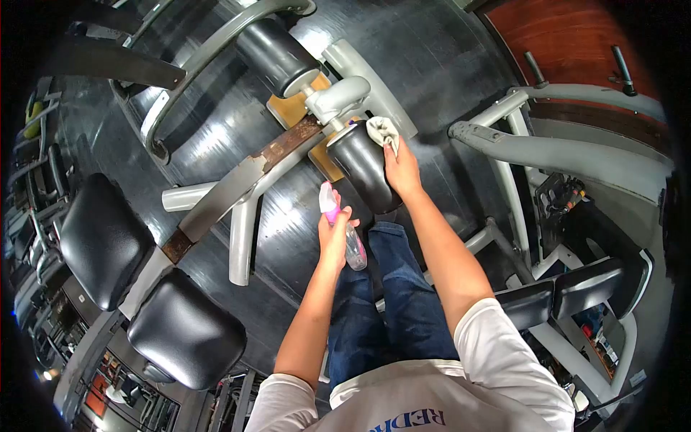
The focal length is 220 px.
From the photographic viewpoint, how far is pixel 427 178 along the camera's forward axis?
96.9 centimetres

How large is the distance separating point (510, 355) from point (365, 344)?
1.406ft

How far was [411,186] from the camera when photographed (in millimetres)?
406

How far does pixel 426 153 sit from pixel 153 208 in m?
1.595

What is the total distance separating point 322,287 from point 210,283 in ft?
3.913

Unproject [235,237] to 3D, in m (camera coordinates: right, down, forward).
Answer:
(-0.528, 0.051, 0.993)

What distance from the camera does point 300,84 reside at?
394 millimetres

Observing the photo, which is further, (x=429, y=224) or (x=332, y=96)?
(x=332, y=96)

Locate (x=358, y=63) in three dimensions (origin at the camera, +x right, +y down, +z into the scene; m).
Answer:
(0.056, -0.627, 0.677)

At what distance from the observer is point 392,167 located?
42.4cm

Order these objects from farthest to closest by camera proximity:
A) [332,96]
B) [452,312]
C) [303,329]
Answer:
[332,96] > [303,329] > [452,312]

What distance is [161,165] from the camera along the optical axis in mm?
849

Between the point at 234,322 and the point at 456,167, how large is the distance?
1.050 meters

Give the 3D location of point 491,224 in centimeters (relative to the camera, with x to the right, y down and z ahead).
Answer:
(79.5, -1.0, 99.6)

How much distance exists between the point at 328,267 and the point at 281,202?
69.4 centimetres

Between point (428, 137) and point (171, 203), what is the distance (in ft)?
4.287

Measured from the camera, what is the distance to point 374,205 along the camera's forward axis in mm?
492

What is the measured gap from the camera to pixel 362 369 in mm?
462

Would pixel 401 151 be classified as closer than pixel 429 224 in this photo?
No

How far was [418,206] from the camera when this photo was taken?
384mm

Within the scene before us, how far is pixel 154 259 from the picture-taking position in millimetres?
335

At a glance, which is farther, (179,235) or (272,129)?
(272,129)

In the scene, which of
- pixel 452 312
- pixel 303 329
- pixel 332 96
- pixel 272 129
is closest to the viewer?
pixel 452 312
